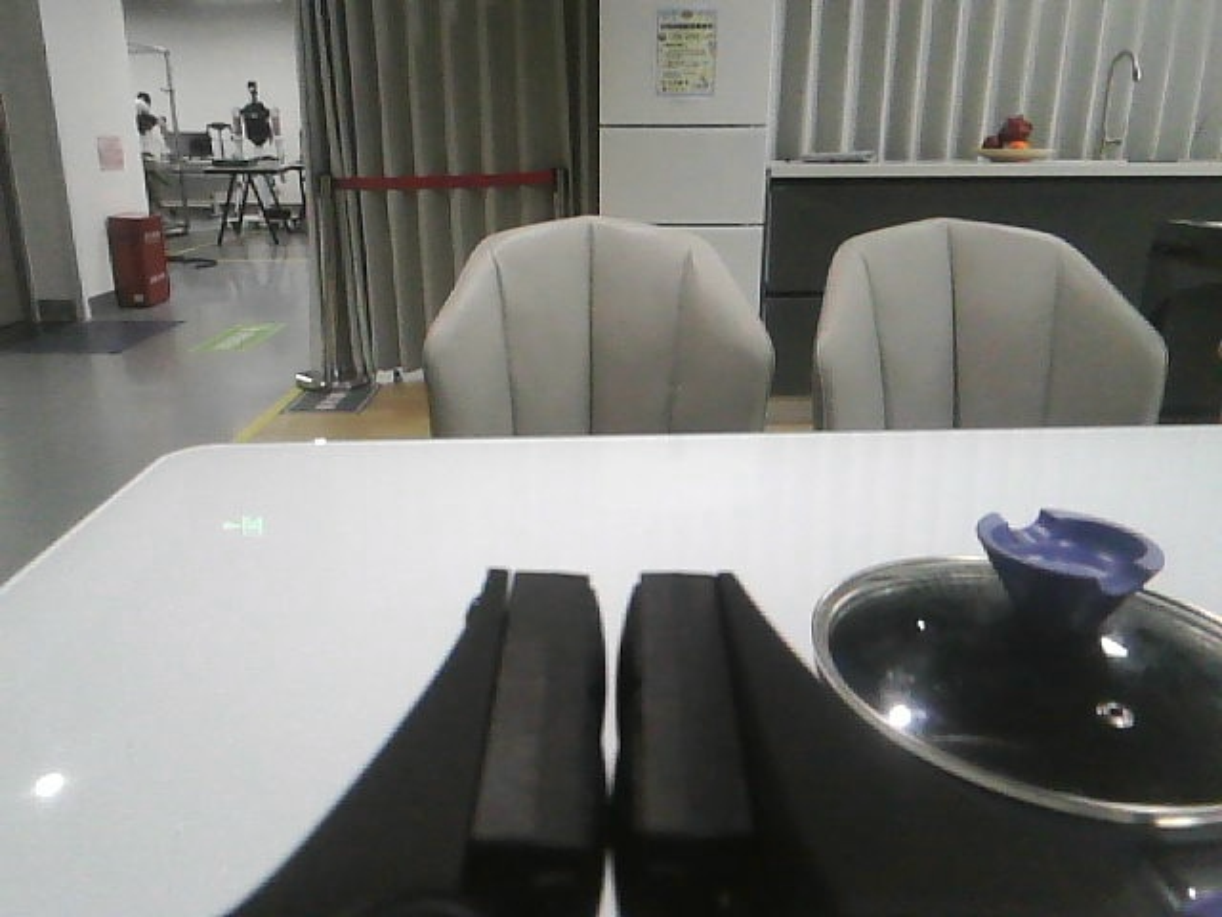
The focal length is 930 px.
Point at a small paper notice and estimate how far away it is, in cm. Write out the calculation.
Position in the image: (684, 54)
Endpoints: (655, 52), (716, 52)
Apparent size = 716 - 655 = 61 px
Real size ~ 19.6 cm
Depth = focal length * real size / apparent size = 930 * 19.6 / 61 = 298.8 cm
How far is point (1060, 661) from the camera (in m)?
0.331
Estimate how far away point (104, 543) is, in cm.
65.3
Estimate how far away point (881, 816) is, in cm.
7.4
